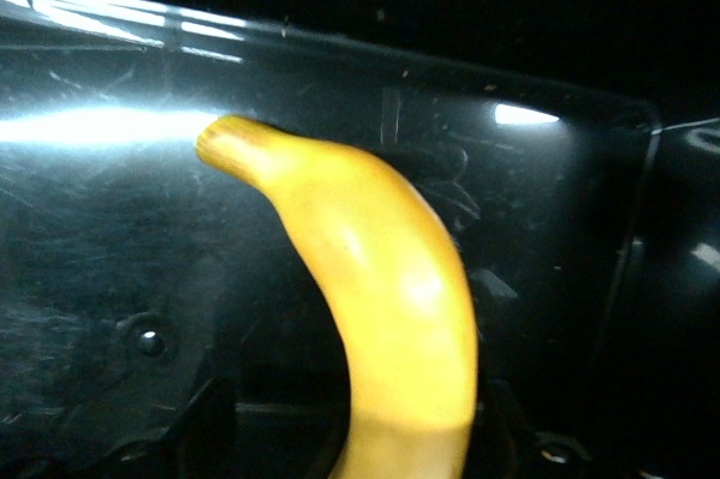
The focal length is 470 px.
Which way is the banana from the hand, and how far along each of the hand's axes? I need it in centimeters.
right by 0.8, up by 6.3 and back by 4.4
